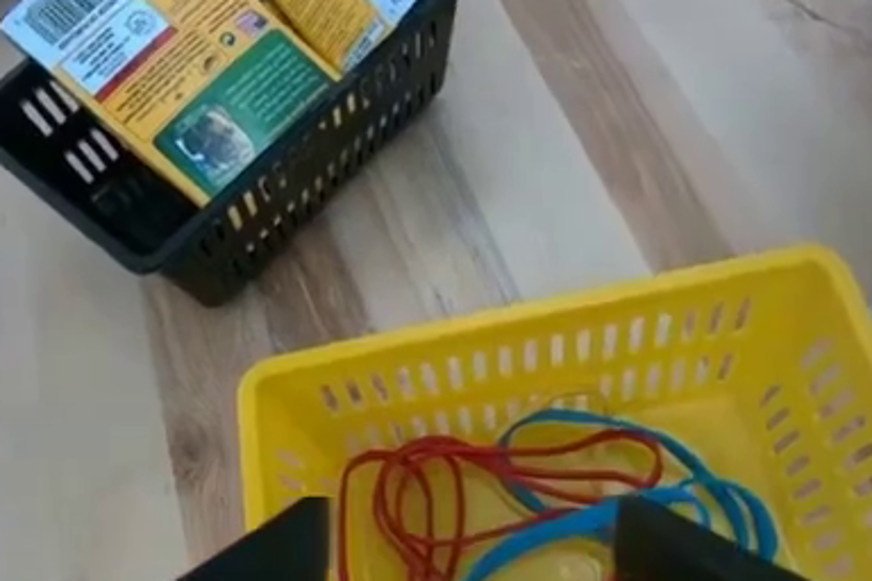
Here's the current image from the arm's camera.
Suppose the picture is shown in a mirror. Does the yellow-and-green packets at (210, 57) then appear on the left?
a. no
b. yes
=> a.
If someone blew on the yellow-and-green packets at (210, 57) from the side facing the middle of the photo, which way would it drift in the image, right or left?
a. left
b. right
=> a.
